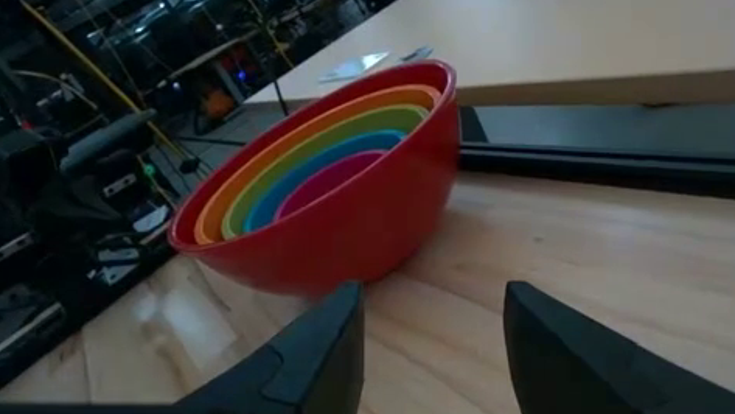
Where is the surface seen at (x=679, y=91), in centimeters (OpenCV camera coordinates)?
(23.3, -8.6, 36.8)

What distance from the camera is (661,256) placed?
0.887ft

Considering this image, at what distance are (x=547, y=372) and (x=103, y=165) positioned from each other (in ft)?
2.01

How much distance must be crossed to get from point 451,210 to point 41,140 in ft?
1.41

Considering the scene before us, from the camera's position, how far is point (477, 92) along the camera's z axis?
1.812 ft

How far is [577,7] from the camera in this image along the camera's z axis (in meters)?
0.60

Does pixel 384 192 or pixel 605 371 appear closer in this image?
pixel 605 371

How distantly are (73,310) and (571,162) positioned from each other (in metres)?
0.63

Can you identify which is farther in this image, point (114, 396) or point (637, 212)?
point (114, 396)

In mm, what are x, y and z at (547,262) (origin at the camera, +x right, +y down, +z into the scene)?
(113, 35, 313)

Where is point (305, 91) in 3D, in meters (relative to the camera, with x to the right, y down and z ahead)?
(-0.115, -0.215, 0.943)

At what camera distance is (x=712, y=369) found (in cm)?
20.5

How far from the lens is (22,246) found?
0.51 metres

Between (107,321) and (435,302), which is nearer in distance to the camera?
(435,302)

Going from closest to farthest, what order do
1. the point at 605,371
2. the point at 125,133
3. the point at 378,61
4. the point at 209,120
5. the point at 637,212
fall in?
the point at 605,371 → the point at 637,212 → the point at 378,61 → the point at 125,133 → the point at 209,120

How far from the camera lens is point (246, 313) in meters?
0.46

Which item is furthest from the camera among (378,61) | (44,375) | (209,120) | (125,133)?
(209,120)

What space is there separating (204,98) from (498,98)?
13.944ft

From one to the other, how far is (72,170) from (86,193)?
1.20 inches

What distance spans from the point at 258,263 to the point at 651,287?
0.752 ft

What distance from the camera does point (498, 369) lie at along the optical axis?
26.2 cm

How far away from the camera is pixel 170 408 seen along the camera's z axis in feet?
0.12

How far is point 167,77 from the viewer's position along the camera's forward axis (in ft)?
13.96
